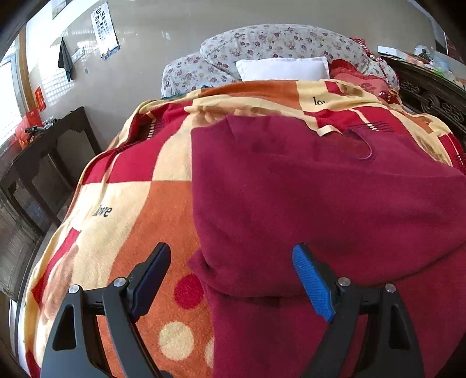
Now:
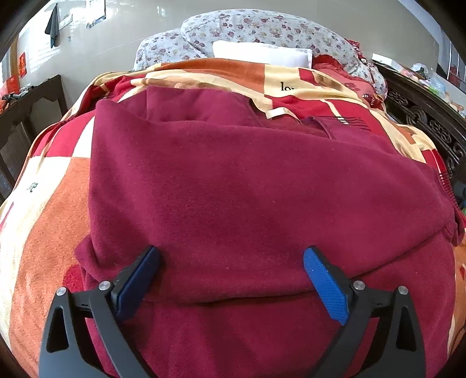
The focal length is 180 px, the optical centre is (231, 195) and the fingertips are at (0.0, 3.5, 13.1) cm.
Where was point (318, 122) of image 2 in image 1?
[356, 134]
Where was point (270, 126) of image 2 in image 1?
[328, 144]
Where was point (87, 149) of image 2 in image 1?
[168, 173]
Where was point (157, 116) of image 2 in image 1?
[246, 142]
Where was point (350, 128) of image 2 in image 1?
[380, 133]
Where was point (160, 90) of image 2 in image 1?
[237, 118]
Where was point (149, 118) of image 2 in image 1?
[240, 144]
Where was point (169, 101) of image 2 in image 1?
[249, 127]
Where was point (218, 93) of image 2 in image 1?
[282, 119]
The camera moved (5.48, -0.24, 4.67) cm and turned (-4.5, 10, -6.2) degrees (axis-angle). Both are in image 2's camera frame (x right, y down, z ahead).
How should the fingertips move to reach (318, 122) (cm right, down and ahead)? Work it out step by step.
Same point in image 1: (356, 134)
Lens distortion: too large to triangulate
Estimated depth ≈ 19.9 cm
Right of the camera ≈ 11.2 cm
Down from the camera ≈ -9.5 cm
Offset = (right, down, depth) − fingertips = (11.2, -9.5, 19.9) − (0.0, 3.5, 13.1) = (11.2, -13.0, 6.8) cm
Would closing now pinch that exact spot? no
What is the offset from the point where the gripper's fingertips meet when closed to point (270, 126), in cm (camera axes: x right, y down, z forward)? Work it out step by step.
Same point in image 1: (328, 144)
Lens distortion: too large to triangulate
Estimated depth ≈ 15.8 cm
Right of the camera ≈ 3.7 cm
Down from the camera ≈ -6.6 cm
Offset = (right, down, depth) − fingertips = (3.7, -6.6, 15.8) − (0.0, 3.5, 13.1) = (3.7, -10.1, 2.7) cm
Would closing now pinch that exact spot? no
